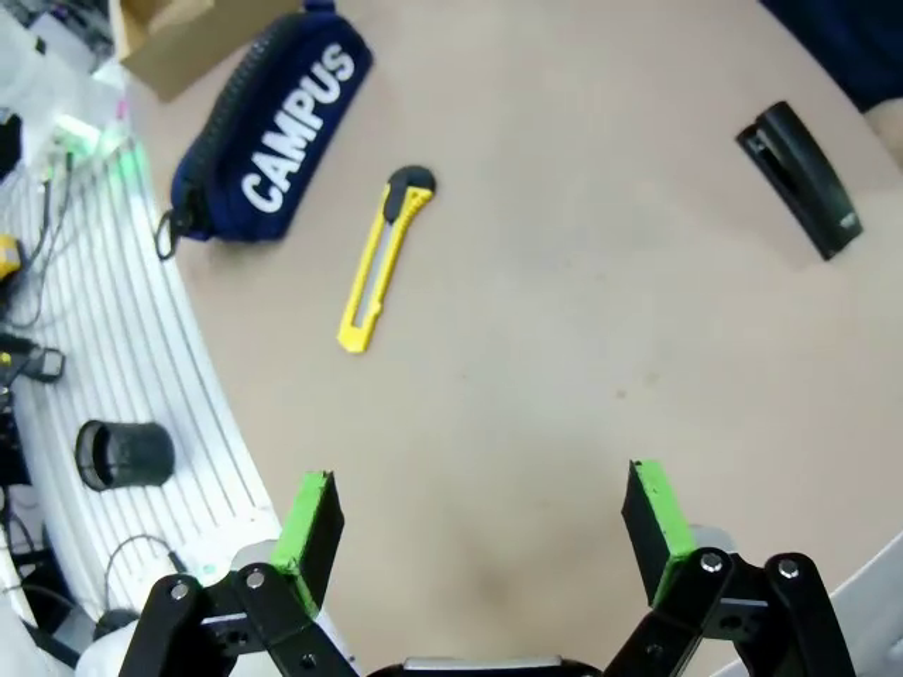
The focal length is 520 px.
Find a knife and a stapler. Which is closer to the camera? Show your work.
Knife: at (377, 264), depth ~ 37.3 cm
Stapler: at (799, 179), depth ~ 29.3 cm
Comparison: 29.3 < 37.3
Closer to the camera: stapler
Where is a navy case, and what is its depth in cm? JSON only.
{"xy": [267, 134], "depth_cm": 35.8}
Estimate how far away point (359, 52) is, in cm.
38.2
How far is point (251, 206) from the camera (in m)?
0.359
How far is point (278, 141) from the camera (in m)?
0.366
